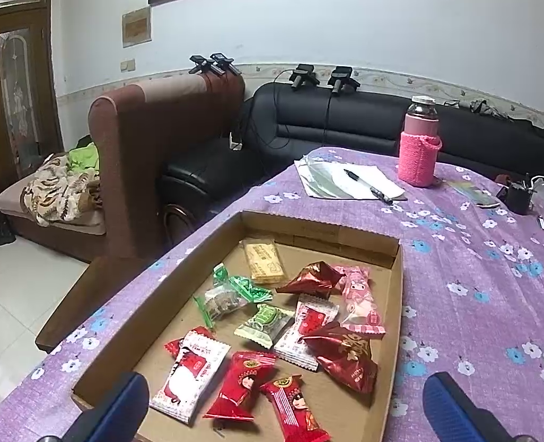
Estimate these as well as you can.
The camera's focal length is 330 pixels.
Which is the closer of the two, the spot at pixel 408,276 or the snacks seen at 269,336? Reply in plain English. Depth-wise, of the spot at pixel 408,276 and the snacks seen at 269,336, the nearer is the snacks seen at 269,336.
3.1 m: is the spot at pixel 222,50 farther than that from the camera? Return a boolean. false
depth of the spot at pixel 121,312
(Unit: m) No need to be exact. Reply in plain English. The spot at pixel 121,312 sits 0.29 m from the camera.
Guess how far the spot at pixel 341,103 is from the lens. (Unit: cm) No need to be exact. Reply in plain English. Along the camera's viewing axis, the spot at pixel 341,103 is 154 cm out.
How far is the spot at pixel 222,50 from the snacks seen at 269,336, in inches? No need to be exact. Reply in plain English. Straight-line distance, the spot at pixel 222,50 to the snacks seen at 269,336: 81 in.
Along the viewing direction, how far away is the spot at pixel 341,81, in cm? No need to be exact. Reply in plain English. The estimated depth of the spot at pixel 341,81 from the camera is 156 cm.
